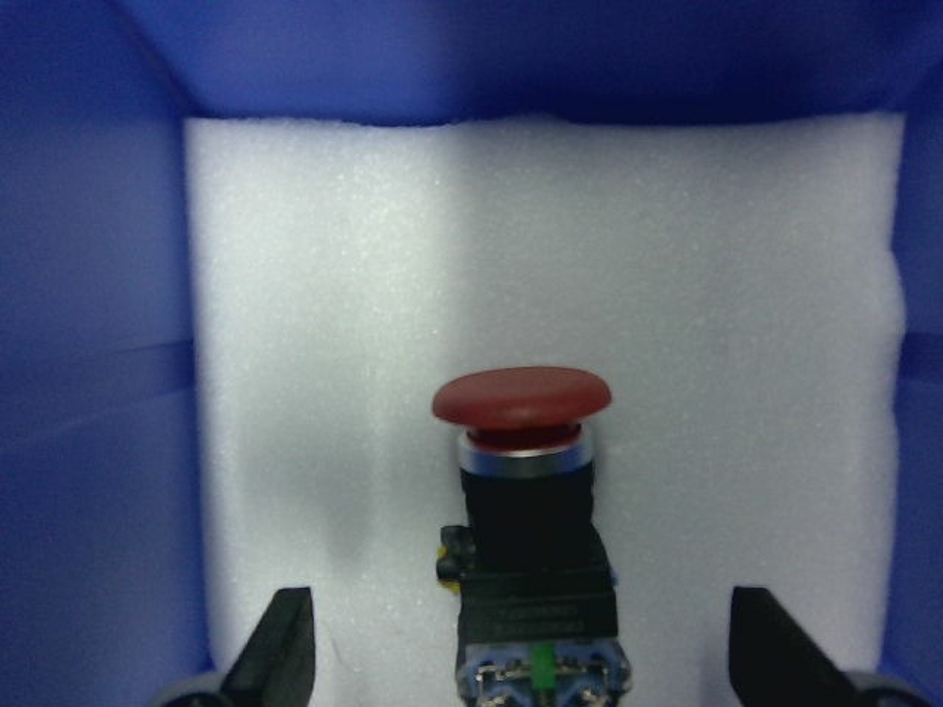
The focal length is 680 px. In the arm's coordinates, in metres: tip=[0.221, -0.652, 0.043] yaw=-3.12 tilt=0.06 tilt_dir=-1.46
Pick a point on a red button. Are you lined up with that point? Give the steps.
Red button: pixel (531, 517)
Spot straight below the gripper: (528, 601)
Gap right in the image ≈ 0.001 m
Gap up in the image ≈ 0.025 m
Image right, in the arm's axes = (cos(yaw), sin(yaw)) = (cos(-3.12), sin(-3.12)) = (-1.000, -0.022)
Image up, in the arm's axes = (-sin(yaw), cos(yaw)) = (0.022, -1.000)
Move = gap right · image right + gap up · image up = 0.001 · (-1.000, -0.022) + 0.025 · (0.022, -1.000) = (0.000, -0.025) m
New position = tip + move = (0.221, -0.652) + (0.000, -0.025) = (0.221, -0.677) m
Length of the move = √(0.000² + (-0.025)²) = 0.025 m
Lined up (within 0.02 m)? 0.025 ≥ 0.02, so no
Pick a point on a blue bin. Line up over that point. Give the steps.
Blue bin: pixel (89, 367)
Spot straight below the gripper: (528, 601)
Gap right in the image ≈ -0.087 m
Gap up in the image ≈ 0.058 m
Image right, in the arm's axes = (cos(yaw), sin(yaw)) = (cos(-3.12), sin(-3.12)) = (-1.000, -0.022)
Image up, in the arm's axes = (-sin(yaw), cos(yaw)) = (0.022, -1.000)
Move = gap right · image right + gap up · image up = -0.087 · (-1.000, -0.022) + 0.058 · (0.022, -1.000) = (0.088, -0.056) m
New position = tip + move = (0.221, -0.652) + (0.088, -0.056) = (0.309, -0.708) m
Length of the move = √(0.088² + (-0.056)²) = 0.104 m
Already lined up (within 0.02 m)? 0.104 ≥ 0.02, so no
